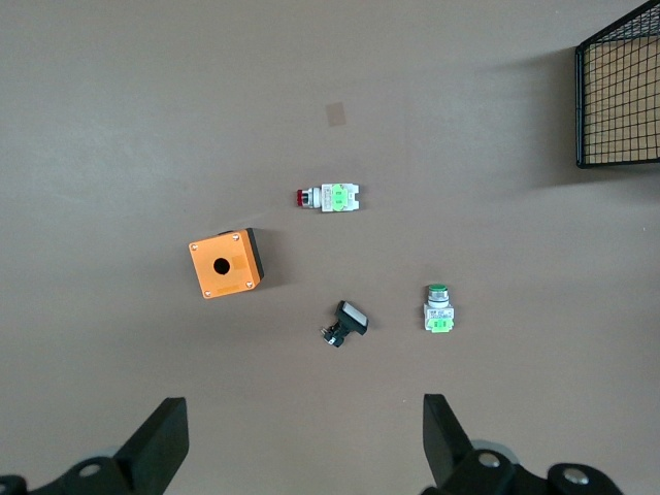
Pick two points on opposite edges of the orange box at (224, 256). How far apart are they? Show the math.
Actual size ≈ 7.6 cm
Endpoints: (219, 235), (234, 292)
Size in pixels = √((234 − 219)² + (292 − 235)²) = 59 px
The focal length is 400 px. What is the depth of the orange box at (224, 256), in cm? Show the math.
Distance from the camera = focal length × actual size / size in pixels = 400 × 7.6 / 59 = 51.5 cm
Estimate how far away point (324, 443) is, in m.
0.626
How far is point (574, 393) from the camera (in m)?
0.595
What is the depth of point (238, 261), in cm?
51.4
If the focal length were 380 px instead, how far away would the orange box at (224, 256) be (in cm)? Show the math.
Distance from the camera = focal length × actual size / size in pixels = 380 × 7.6 / 59 = 48.9 cm
